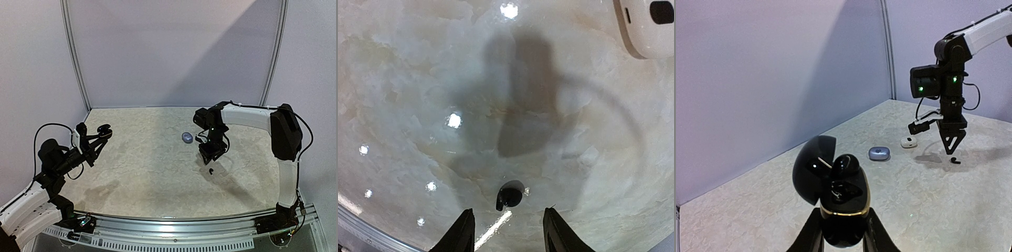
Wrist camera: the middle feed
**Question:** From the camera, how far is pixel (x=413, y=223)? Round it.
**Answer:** Looks like 0.18 m.

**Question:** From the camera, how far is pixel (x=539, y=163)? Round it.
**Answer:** Looks like 0.12 m.

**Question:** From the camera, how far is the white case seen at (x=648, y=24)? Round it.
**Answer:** Looks like 0.06 m.

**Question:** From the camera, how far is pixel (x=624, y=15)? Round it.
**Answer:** Looks like 0.07 m.

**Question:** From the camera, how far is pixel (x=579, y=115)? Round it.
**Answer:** Looks like 0.11 m.

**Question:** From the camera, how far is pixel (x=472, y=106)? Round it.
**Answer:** Looks like 0.11 m.

